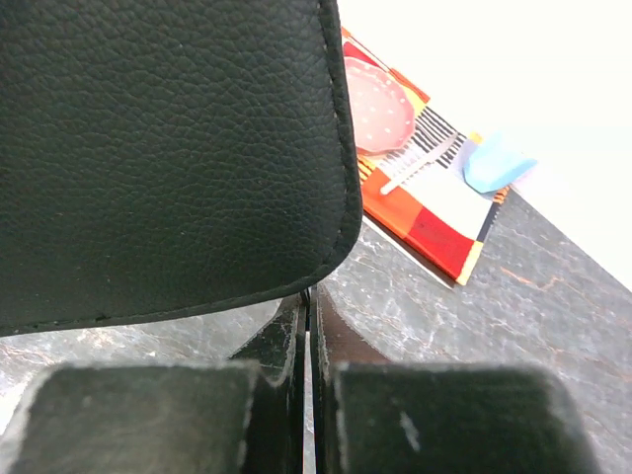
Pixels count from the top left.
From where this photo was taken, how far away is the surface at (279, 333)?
9.5 centimeters
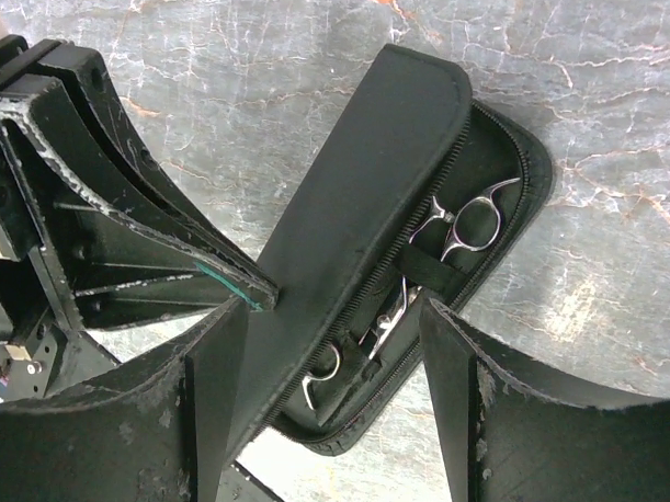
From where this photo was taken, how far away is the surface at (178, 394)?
8.6 centimeters
